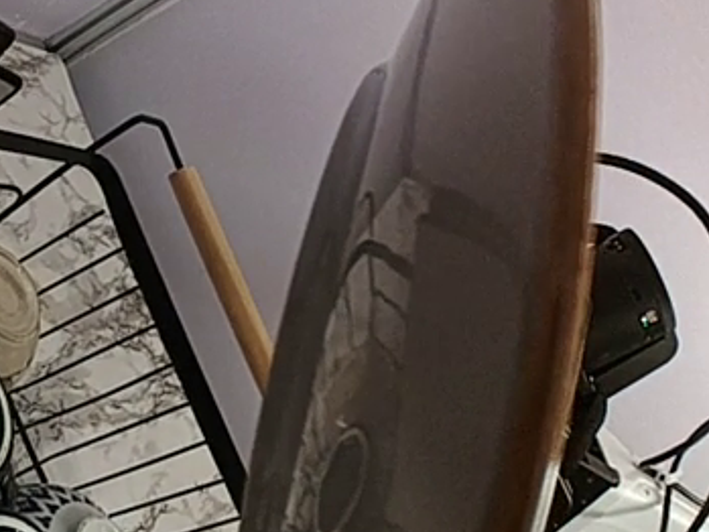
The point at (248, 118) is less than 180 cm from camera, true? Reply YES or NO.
YES
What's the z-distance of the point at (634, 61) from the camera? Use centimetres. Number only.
66.3
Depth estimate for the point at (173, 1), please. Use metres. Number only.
0.736
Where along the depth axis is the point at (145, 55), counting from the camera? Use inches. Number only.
29.7
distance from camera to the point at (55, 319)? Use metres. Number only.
0.532
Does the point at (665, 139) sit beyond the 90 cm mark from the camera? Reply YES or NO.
NO
